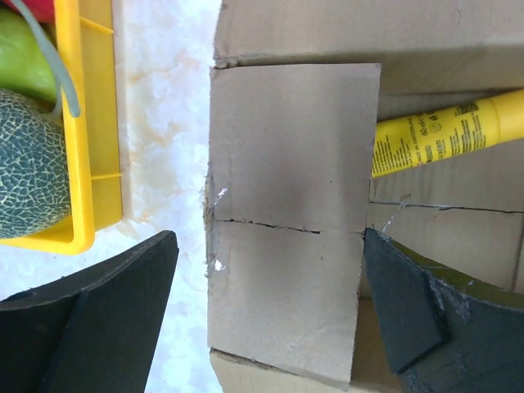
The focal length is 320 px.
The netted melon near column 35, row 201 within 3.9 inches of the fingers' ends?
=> no
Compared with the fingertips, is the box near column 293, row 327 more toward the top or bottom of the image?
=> bottom
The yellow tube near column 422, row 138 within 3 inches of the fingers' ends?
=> no
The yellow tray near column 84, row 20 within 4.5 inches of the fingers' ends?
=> no
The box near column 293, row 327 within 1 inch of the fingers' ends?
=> no
